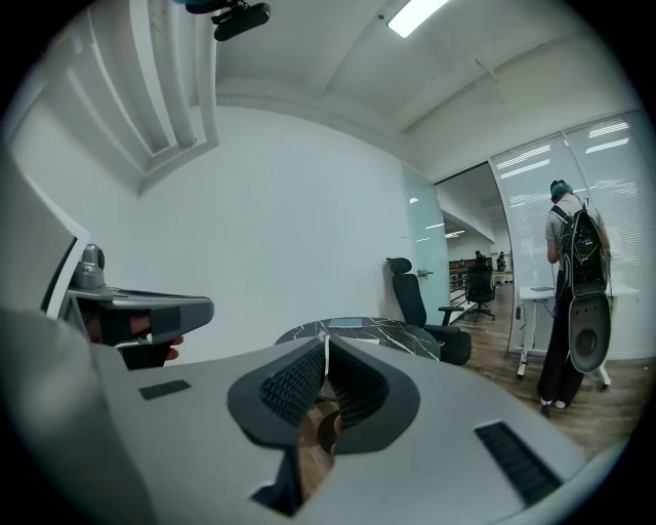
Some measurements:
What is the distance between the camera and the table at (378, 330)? Approximately 0.817 metres.
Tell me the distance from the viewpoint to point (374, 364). Approximately 0.066 metres.
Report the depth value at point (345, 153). Approximately 1.356 metres.
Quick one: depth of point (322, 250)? Approximately 1.148 metres.
